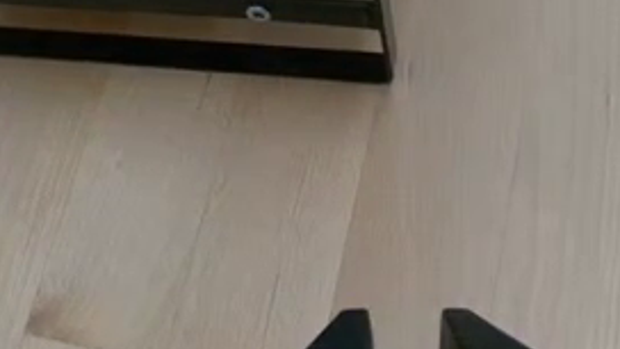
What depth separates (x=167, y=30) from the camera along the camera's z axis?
0.811 ft

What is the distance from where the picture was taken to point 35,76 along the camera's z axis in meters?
0.268

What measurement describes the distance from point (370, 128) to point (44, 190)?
110mm

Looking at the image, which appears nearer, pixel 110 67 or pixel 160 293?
pixel 160 293

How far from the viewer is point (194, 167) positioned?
0.800ft

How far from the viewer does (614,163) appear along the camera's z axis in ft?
0.726

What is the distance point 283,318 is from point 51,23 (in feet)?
0.420

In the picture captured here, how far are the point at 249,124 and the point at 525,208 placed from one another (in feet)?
0.304

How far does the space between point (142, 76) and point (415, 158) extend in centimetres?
9.9

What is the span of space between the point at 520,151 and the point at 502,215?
0.86 inches

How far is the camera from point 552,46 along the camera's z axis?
0.784 feet

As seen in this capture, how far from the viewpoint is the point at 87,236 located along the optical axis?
24.1 centimetres

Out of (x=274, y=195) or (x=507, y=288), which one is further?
(x=274, y=195)

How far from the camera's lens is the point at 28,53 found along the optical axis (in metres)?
0.270

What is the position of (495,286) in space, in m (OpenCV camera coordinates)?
(0.055, 0.033, 0.213)

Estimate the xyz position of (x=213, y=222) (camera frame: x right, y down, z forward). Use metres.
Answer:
(-0.031, 0.016, 0.236)

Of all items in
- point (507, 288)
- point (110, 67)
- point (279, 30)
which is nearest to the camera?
point (507, 288)

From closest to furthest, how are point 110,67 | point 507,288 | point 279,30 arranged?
point 507,288
point 279,30
point 110,67

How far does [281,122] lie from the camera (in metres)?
0.245

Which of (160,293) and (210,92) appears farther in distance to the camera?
(210,92)

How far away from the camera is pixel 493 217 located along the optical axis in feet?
0.726

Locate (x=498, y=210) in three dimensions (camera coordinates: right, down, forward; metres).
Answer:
(0.057, 0.011, 0.222)

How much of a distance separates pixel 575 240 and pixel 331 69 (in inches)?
3.73
